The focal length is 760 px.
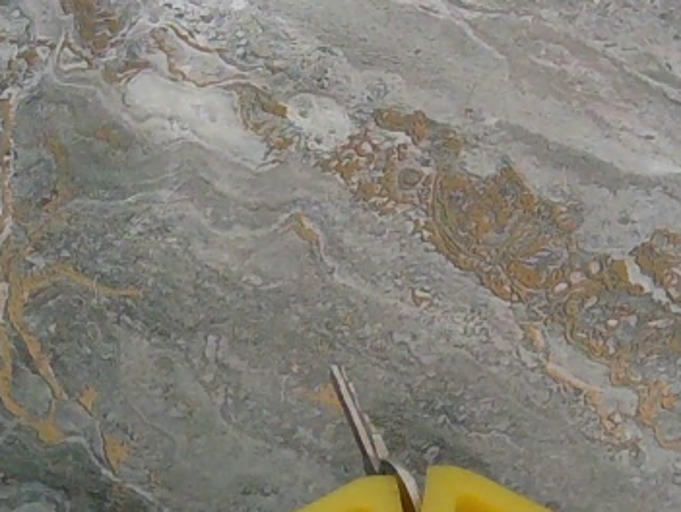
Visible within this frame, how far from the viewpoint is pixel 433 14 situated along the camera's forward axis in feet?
0.617

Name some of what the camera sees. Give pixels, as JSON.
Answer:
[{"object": "key", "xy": [361, 433]}]

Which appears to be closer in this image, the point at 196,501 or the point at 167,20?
the point at 196,501

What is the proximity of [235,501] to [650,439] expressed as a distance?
0.090 m

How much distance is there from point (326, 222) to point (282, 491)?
0.060m

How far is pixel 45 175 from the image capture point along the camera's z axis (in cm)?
18.4

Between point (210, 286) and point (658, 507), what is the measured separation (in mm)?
109

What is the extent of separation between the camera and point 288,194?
179 mm

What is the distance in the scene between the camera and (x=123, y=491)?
6.52 inches

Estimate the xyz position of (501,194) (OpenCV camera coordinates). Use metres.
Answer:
(0.038, -0.014, 0.176)

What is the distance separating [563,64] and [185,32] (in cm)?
9.5

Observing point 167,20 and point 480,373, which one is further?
point 167,20

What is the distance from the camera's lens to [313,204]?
17.8 cm

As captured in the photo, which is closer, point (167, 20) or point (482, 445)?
point (482, 445)

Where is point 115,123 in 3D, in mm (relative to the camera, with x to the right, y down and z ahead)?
(-54, -32, 186)

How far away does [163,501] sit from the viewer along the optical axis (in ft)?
0.540

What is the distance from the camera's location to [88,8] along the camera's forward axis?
19.5cm

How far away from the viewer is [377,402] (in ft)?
0.545
